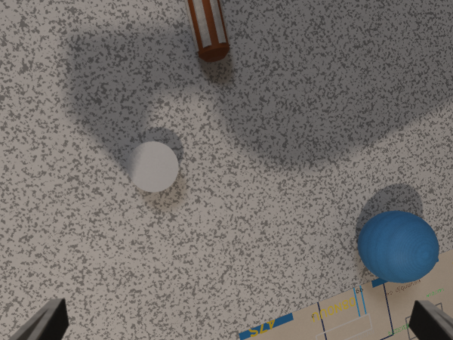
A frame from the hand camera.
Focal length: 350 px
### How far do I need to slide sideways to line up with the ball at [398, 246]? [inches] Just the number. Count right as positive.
3.4

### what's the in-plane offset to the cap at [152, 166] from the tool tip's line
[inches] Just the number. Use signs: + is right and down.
[-1.4, -0.9]

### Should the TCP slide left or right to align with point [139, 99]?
left

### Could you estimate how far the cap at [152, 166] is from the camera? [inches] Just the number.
6.5

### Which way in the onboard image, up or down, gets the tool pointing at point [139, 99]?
up

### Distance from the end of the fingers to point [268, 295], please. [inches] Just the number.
4.1

